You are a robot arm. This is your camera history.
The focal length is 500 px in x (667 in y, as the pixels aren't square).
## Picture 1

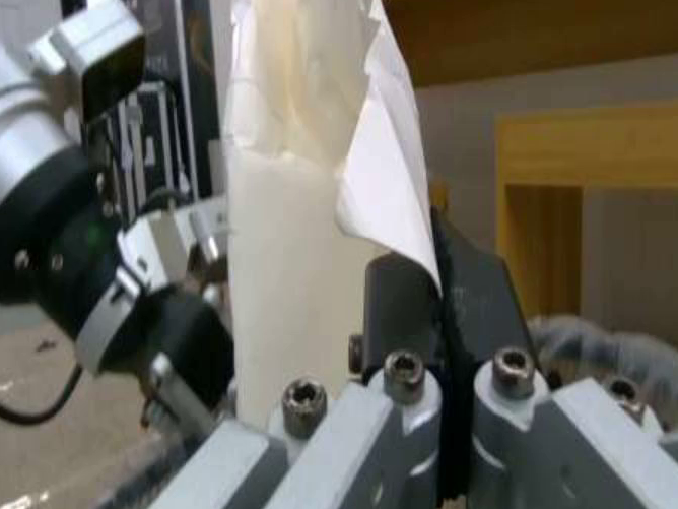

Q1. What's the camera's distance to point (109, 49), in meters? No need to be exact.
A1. roughly 0.27 meters

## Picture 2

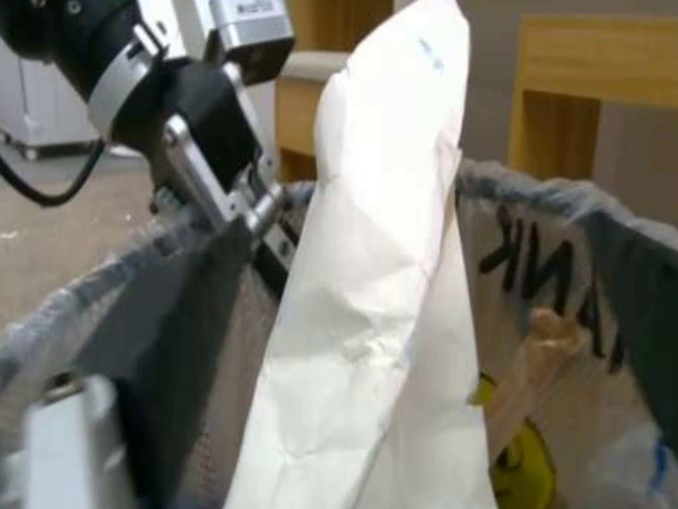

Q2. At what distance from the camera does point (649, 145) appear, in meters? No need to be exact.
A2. roughly 1.05 meters

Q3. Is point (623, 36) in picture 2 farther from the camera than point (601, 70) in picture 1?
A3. nope

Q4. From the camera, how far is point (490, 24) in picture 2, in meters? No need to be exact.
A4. roughly 1.29 meters

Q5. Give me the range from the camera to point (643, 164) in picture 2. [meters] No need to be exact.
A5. roughly 1.07 meters

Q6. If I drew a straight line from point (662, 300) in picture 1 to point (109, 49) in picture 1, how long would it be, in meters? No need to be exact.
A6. roughly 1.18 meters

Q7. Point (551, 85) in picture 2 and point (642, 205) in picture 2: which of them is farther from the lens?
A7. point (642, 205) in picture 2

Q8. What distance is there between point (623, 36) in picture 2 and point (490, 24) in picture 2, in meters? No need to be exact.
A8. roughly 0.67 meters

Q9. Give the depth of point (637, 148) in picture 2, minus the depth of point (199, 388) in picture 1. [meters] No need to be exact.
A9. 0.83 meters

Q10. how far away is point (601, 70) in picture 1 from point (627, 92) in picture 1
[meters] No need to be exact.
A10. roughly 0.08 meters

